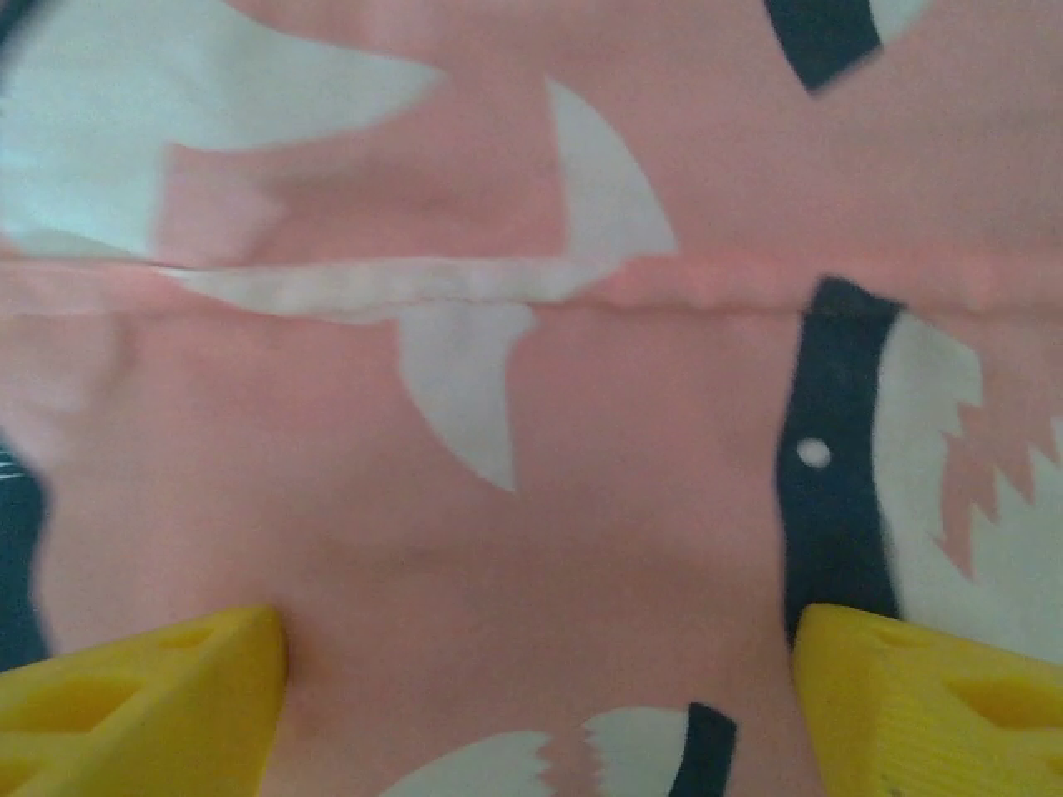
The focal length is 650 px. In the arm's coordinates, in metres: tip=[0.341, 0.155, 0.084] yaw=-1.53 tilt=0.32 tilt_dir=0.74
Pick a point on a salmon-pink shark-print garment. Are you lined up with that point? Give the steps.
Salmon-pink shark-print garment: at (540, 347)
Going straight down, the gripper lands at: (543, 629)
Error right in the image ≈ -0.002 m
Error up in the image ≈ 0.040 m
Image right, in the arm's axes = (cos(yaw), sin(yaw)) = (cos(-1.53), sin(-1.53)) = (0.041, -0.999)
Image up, in the arm's axes = (-sin(yaw), cos(yaw)) = (0.999, 0.041)
Move = error right × image right + error up × image up = -0.002 × (0.041, -0.999) + 0.040 × (0.999, 0.041) = (0.040, 0.004) m
Target = tip + move = (0.341, 0.155) + (0.040, 0.004) = (0.381, 0.159) m
Distance to move = √(0.040² + 0.004²) = 0.040 m
Lined up (within 0.02 m)? 0.040 ≥ 0.02, so no
